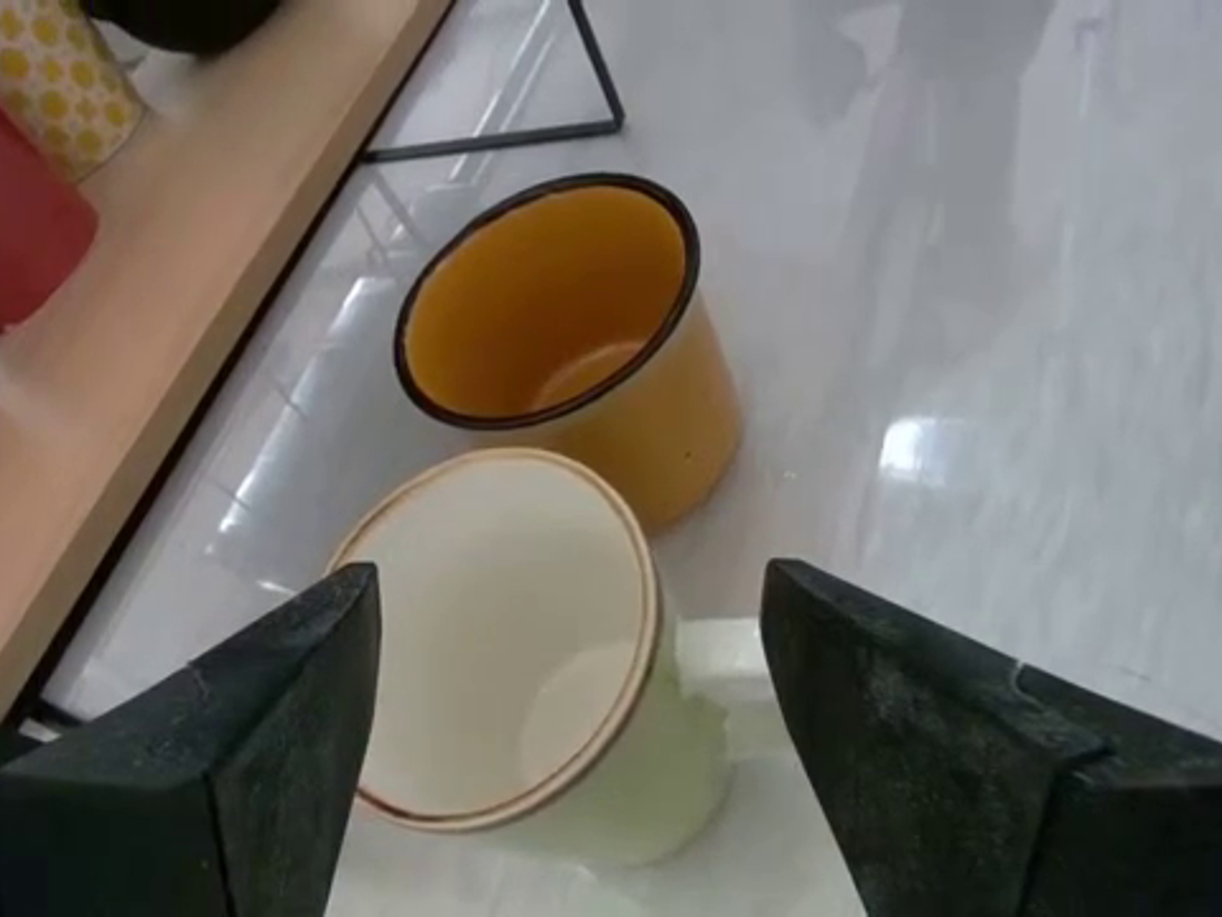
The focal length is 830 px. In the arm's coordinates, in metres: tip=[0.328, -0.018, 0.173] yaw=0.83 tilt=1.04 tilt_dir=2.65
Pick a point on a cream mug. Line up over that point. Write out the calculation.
Cream mug: pixel (523, 640)
Going straight down, the gripper lands at: (779, 874)
Offset right in the image: about -0.036 m
Offset up in the image: about 0.033 m
Image right, in the arm's axes = (cos(yaw), sin(yaw)) = (cos(0.83), sin(0.83)) = (0.675, 0.738)
Image up, in the arm's axes = (-sin(yaw), cos(yaw)) = (-0.738, 0.675)
Move = offset right * image right + offset up * image up = -0.036 * (0.675, 0.738) + 0.033 * (-0.738, 0.675) = (-0.049, -0.004) m
Goal = tip + move = (0.328, -0.018) + (-0.049, -0.004) = (0.279, -0.022) m
Length of the move = sqrt((-0.049)^2 + (-0.004)^2) = 0.049 m
Lined up to begin with (within 0.02 m)? 0.049 >= 0.02, so no
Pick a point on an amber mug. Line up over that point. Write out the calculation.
Amber mug: pixel (561, 334)
Going straight down, the gripper lands at: (779, 874)
Offset right in the image: about -0.045 m
Offset up in the image: about 0.208 m
Image right, in the arm's axes = (cos(yaw), sin(yaw)) = (cos(0.83), sin(0.83)) = (0.675, 0.738)
Image up, in the arm's axes = (-sin(yaw), cos(yaw)) = (-0.738, 0.675)
Move = offset right * image right + offset up * image up = -0.045 * (0.675, 0.738) + 0.208 * (-0.738, 0.675) = (-0.184, 0.107) m
Goal = tip + move = (0.328, -0.018) + (-0.184, 0.107) = (0.144, 0.089) m
Length of the move = sqrt((-0.184)^2 + 0.107^2) = 0.213 m
Lined up to begin with (within 0.02 m)? 0.213 >= 0.02, so no
